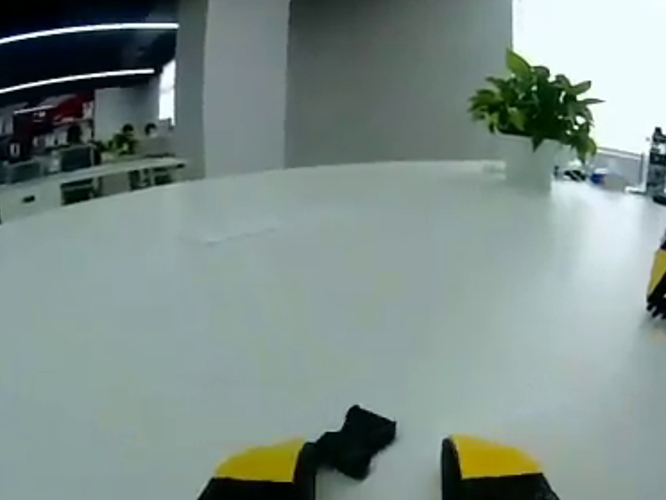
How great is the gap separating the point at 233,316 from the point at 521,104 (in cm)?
95.7

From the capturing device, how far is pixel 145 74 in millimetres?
4809

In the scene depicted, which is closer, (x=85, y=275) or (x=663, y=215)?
(x=85, y=275)

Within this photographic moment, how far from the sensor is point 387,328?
8.59 inches

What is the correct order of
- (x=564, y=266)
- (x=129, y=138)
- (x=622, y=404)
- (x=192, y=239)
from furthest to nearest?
(x=129, y=138) → (x=192, y=239) → (x=564, y=266) → (x=622, y=404)

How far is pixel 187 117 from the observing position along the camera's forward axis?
275.3cm

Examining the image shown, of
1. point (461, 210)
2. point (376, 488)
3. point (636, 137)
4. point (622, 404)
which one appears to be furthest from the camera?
point (636, 137)

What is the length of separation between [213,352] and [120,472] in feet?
0.299

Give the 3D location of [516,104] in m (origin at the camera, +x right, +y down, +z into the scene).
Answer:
(0.486, -0.400, 0.887)

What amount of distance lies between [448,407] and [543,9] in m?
2.754

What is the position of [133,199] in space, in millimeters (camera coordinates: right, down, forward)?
(-419, -107, 713)

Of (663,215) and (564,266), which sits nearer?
(564,266)

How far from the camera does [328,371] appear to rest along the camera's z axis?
0.179 meters

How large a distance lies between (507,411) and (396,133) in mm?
3004

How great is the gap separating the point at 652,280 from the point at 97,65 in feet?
19.683

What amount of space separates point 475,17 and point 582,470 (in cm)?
288.0

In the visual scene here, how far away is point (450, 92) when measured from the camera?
8.206ft

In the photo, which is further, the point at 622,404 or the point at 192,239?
the point at 192,239

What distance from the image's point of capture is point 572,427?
0.126 metres

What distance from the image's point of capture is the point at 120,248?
1.269 feet

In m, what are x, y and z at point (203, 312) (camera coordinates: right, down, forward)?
(-0.086, 0.040, 0.239)

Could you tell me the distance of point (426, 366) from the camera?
18.0 centimetres

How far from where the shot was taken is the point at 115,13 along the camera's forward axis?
3299 mm
